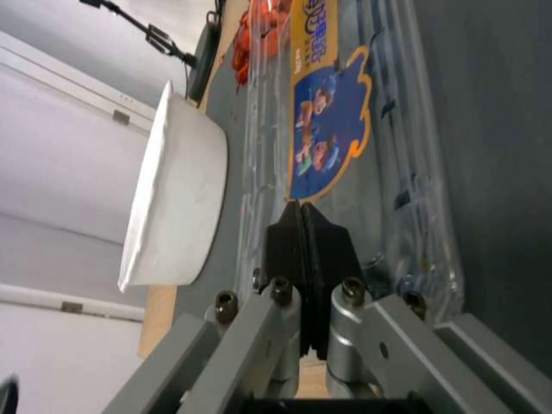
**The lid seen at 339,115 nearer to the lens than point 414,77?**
No.

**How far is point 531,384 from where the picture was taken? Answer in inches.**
Approximately 2.4 inches.

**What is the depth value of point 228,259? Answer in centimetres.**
Approximately 31.1 centimetres.

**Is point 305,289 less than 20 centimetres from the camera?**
Yes.

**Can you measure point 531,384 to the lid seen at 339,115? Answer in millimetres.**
Approximately 142 millimetres.

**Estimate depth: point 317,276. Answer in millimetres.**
Approximately 103 millimetres.

